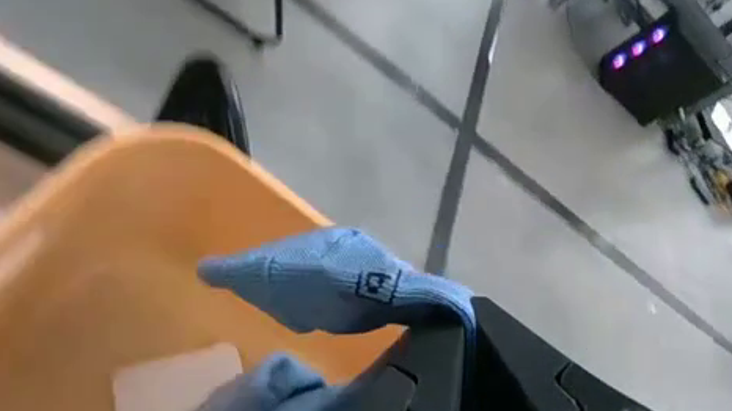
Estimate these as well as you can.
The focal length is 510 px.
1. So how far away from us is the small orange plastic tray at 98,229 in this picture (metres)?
0.20
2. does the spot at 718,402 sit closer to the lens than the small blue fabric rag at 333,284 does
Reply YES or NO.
NO
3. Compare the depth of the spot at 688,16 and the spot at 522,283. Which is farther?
spot at 688,16
